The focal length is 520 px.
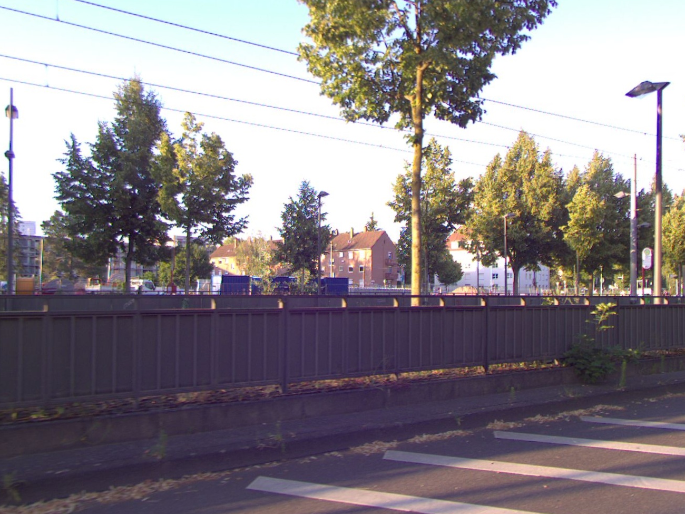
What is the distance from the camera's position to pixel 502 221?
40677 millimetres

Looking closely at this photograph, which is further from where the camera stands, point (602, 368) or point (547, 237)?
point (547, 237)

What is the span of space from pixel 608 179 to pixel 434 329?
43865 mm

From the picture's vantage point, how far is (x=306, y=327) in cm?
534

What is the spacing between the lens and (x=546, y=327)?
737cm

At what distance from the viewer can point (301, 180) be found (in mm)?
32345

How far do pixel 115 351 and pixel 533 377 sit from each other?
518cm

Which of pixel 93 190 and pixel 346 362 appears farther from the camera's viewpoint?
pixel 93 190

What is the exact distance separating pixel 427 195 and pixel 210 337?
17.5 meters

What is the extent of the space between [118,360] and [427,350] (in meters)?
3.46

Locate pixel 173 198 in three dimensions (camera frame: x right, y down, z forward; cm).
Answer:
(-535, -178, 1633)

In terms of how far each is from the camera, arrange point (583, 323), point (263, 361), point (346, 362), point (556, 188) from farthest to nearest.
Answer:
point (556, 188)
point (583, 323)
point (346, 362)
point (263, 361)

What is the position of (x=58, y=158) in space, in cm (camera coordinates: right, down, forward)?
(-1351, -448, 2433)

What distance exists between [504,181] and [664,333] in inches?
1323

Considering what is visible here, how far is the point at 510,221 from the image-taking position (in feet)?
129

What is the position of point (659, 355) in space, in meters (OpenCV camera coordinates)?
(5.15, 1.54, 8.58)

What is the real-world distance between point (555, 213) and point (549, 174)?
4362 mm

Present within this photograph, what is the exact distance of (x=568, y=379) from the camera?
24.3ft

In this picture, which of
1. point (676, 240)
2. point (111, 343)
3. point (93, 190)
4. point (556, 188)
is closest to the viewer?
point (111, 343)

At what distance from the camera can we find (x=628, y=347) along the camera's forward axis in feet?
23.7

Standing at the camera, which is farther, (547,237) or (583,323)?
(547,237)

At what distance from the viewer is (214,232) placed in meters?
16.7

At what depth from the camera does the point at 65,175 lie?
24.3m
